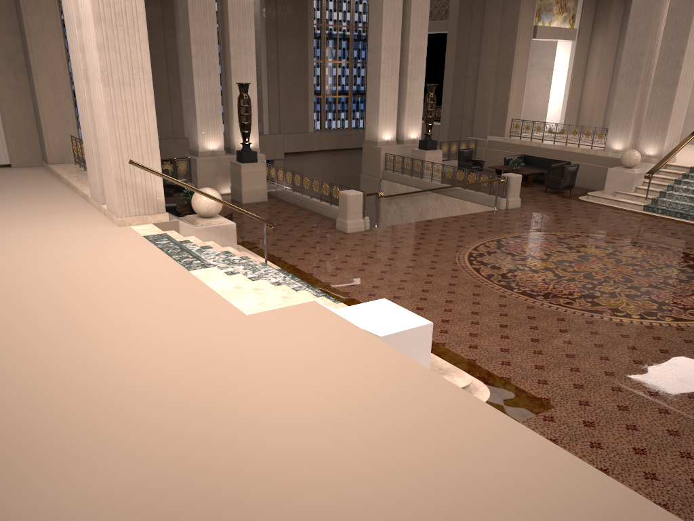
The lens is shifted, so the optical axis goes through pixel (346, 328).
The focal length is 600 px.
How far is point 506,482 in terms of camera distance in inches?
138

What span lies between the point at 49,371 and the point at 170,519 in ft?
6.99

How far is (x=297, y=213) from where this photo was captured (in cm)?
1409

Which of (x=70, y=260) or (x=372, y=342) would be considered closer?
(x=372, y=342)

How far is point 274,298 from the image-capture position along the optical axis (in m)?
6.57

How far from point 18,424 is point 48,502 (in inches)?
36.7

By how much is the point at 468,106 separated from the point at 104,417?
66.9 feet

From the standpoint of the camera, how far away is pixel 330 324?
5588 mm

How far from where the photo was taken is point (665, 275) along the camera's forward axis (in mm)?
10351

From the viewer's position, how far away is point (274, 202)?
1516 cm

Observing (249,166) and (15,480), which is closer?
(15,480)

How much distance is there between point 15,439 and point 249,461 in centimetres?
152

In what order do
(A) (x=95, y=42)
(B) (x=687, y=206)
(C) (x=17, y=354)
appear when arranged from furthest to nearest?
(B) (x=687, y=206)
(A) (x=95, y=42)
(C) (x=17, y=354)

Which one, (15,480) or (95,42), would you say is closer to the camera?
(15,480)

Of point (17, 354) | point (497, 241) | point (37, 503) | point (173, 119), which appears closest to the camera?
point (37, 503)

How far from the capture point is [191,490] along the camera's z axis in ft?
11.1

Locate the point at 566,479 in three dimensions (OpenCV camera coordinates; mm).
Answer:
(1298, 888, 3535)

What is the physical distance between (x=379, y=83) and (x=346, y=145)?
7.60 meters

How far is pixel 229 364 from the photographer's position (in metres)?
4.80

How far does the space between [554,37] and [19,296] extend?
20808 millimetres

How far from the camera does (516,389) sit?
650 cm

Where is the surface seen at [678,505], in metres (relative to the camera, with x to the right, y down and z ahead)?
(2.67, 1.42, 4.81)

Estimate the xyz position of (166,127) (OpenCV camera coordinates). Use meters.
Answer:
(-6.44, -7.19, 21.27)
